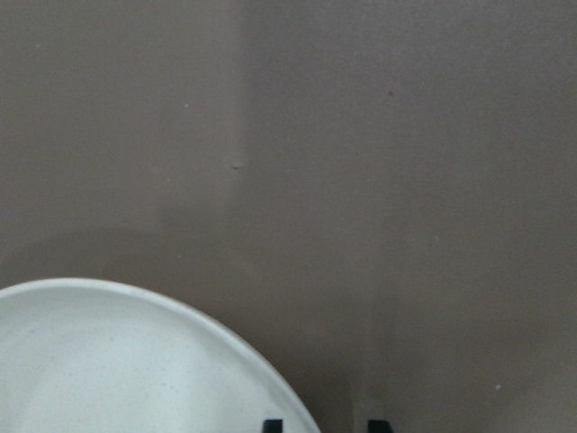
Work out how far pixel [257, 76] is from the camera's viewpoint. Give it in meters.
approx. 0.151 meters
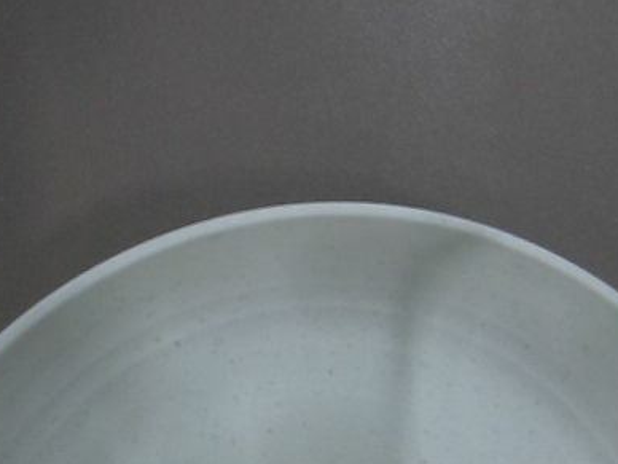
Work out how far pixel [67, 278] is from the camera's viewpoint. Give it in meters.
approx. 0.166 meters
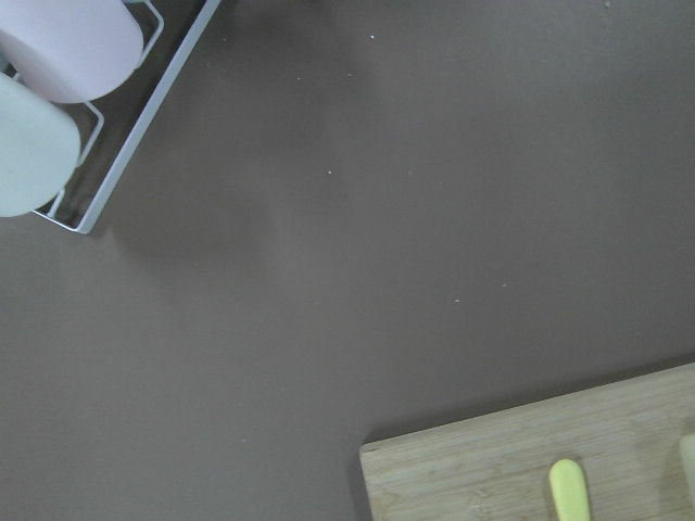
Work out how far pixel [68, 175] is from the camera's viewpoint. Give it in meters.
approx. 0.297 meters
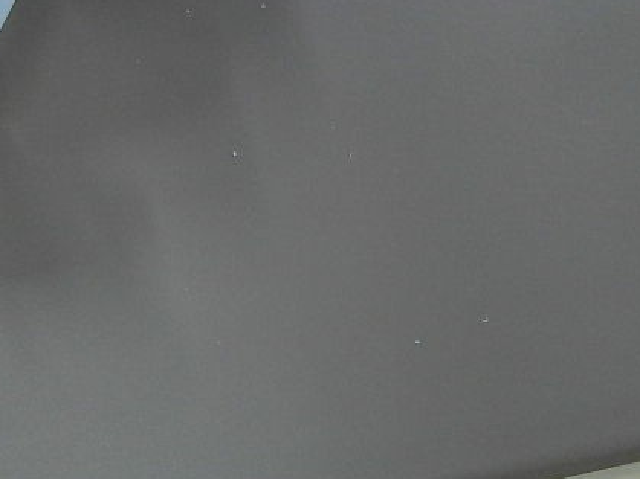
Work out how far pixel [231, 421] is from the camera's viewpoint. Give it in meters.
approx. 0.365 meters
